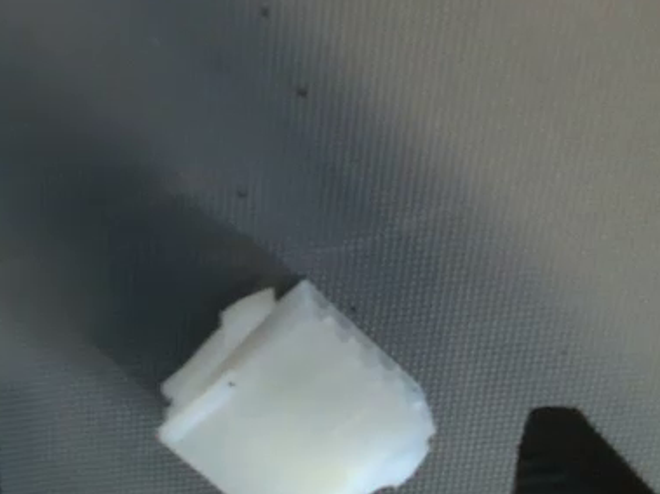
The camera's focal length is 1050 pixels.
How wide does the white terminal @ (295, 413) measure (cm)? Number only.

2.7

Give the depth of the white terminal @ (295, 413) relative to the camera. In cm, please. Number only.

12.4

